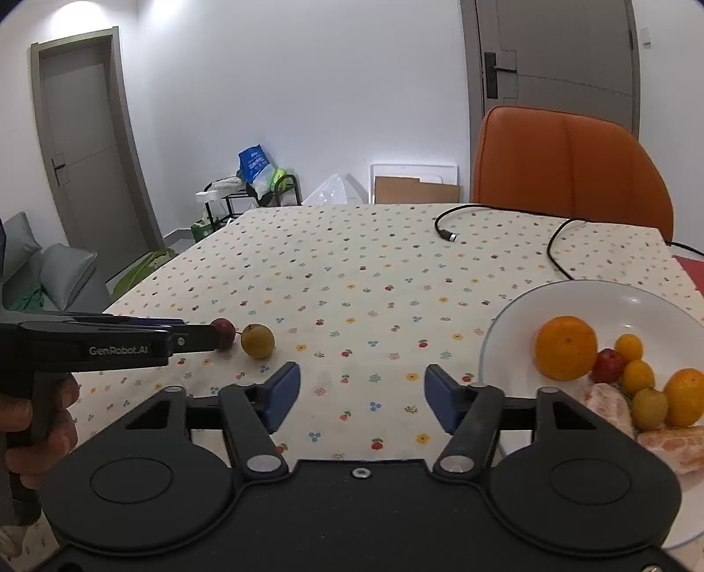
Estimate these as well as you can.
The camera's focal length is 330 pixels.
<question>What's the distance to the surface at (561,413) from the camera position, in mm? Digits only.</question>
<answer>74</answer>
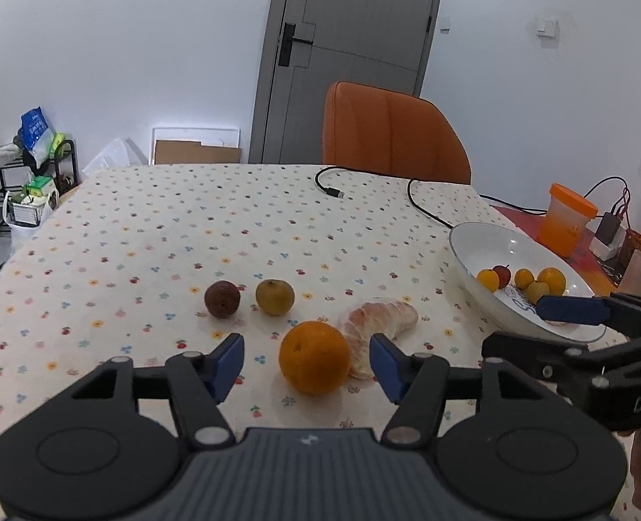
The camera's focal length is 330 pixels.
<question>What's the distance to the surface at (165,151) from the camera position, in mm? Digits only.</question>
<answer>1452</answer>
